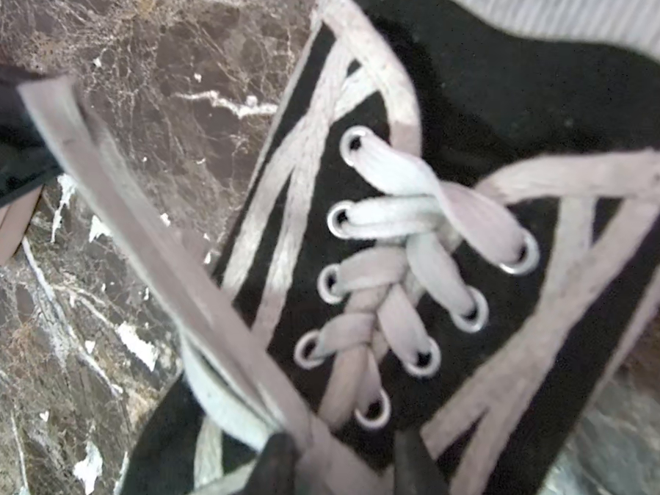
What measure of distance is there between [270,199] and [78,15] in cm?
15.6

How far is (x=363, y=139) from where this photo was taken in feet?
0.34

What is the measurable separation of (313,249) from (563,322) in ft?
0.17

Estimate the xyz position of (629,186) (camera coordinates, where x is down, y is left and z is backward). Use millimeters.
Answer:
(-10, -50, -79)

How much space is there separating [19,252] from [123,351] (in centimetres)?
8.2

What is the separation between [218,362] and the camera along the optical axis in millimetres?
100

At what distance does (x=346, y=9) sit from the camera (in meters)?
0.10

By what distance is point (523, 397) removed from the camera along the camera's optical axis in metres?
0.09

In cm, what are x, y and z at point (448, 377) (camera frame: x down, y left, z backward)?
(2.2, -2.3, -9.7)

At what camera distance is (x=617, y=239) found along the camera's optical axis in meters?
0.08

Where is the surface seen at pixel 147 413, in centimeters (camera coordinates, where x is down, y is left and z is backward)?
(6.2, 7.4, -21.4)

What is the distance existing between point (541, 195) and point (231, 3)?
0.13m

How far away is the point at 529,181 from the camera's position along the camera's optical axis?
87 millimetres

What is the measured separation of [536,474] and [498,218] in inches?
1.73

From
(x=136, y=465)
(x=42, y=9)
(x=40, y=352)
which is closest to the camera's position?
(x=136, y=465)

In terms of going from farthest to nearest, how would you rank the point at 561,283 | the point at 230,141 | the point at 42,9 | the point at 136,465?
1. the point at 42,9
2. the point at 230,141
3. the point at 136,465
4. the point at 561,283

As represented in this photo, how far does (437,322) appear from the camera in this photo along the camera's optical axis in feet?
0.32

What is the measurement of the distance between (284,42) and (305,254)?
0.08m

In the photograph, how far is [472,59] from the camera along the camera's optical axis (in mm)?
93

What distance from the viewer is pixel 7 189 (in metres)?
0.10

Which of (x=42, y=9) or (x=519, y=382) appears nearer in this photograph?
(x=519, y=382)

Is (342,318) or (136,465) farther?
(136,465)

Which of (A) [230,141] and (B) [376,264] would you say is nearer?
(B) [376,264]
